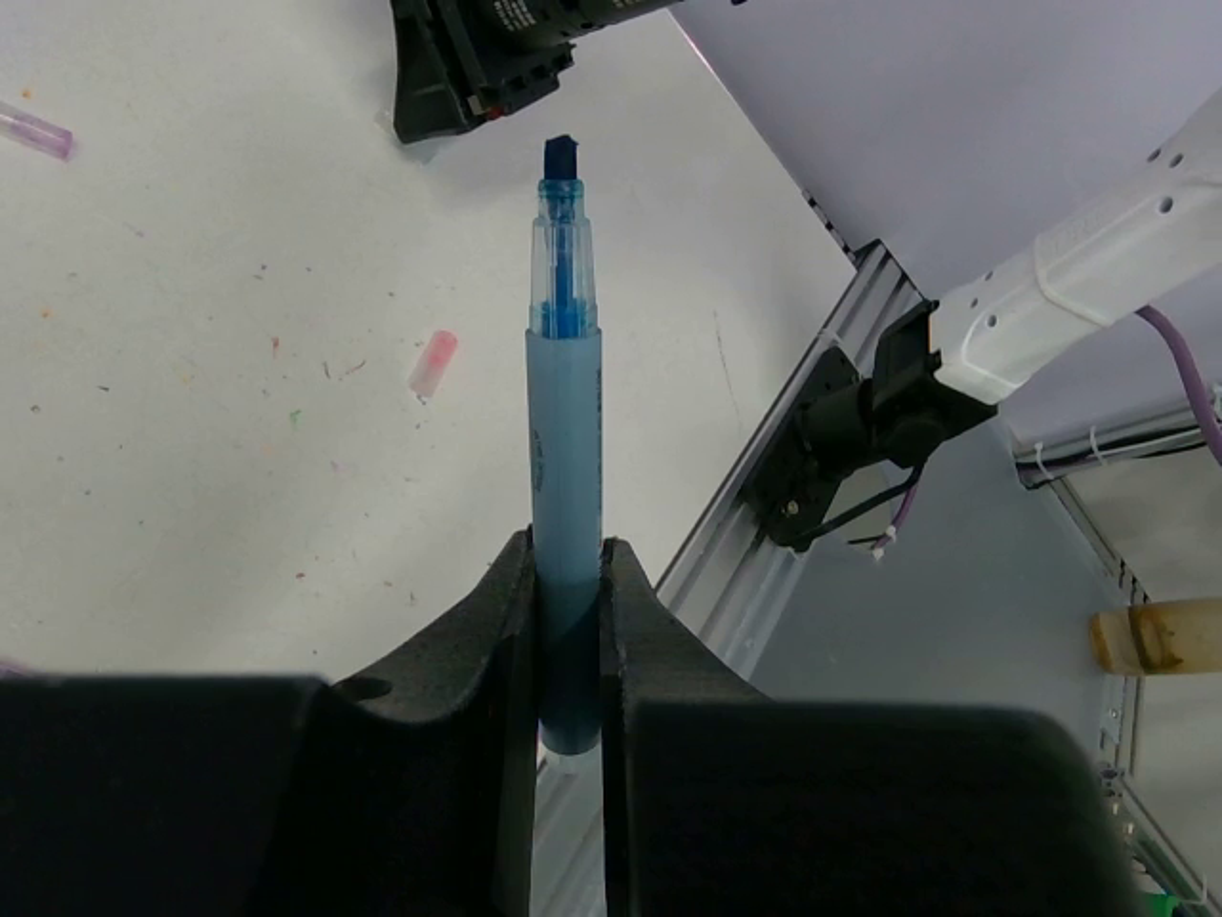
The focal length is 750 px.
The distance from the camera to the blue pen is 10.2 centimeters.
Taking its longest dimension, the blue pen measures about 9.4 centimeters.
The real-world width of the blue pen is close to 1.0 centimeters.
